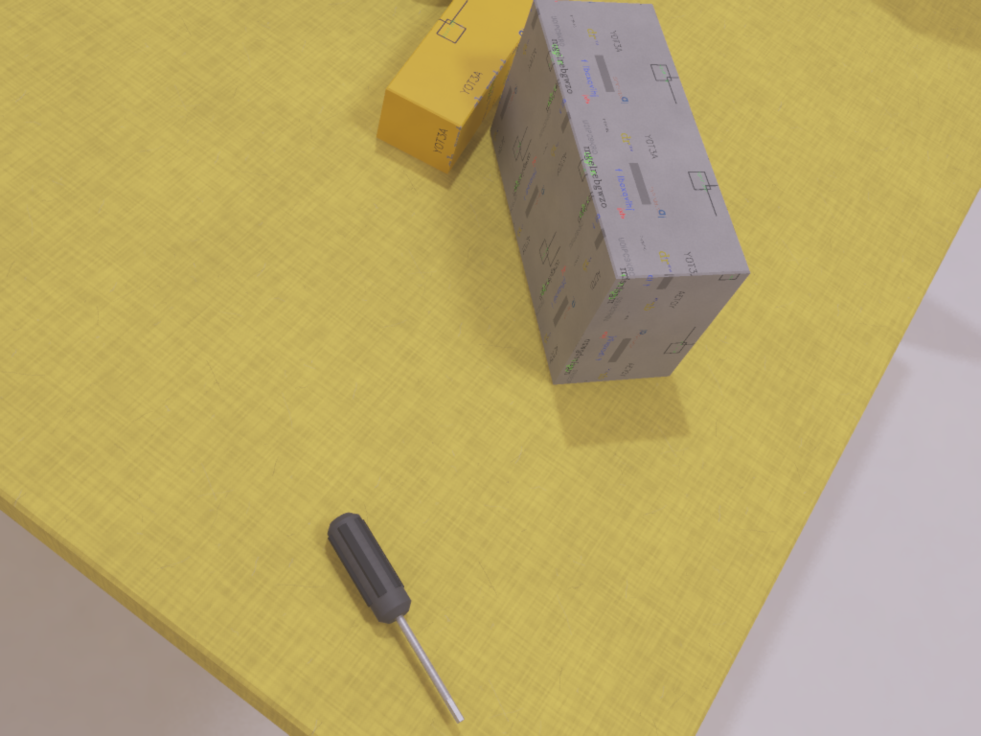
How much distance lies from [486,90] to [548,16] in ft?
0.201

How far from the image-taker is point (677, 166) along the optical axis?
474mm

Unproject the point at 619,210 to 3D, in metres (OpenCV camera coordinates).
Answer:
(0.056, -0.069, 0.454)

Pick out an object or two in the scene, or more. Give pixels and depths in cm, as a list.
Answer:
- box [611,194]: 45.7 cm

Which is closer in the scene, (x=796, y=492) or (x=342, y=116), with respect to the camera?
(x=796, y=492)

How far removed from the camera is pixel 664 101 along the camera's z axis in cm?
49.3

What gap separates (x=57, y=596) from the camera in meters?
1.021

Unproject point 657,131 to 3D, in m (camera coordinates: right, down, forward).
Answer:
(0.077, -0.109, 0.482)

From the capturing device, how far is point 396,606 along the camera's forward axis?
0.429m

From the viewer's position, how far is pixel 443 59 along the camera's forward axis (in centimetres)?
55.4

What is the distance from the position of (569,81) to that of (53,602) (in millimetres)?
794

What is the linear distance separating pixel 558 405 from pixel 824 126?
285 millimetres

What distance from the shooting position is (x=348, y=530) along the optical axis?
43.9cm

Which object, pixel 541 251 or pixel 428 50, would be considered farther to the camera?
pixel 428 50

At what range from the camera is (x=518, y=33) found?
57.7cm

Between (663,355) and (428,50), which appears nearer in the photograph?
(663,355)

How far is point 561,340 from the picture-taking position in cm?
50.1

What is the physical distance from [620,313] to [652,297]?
0.055ft
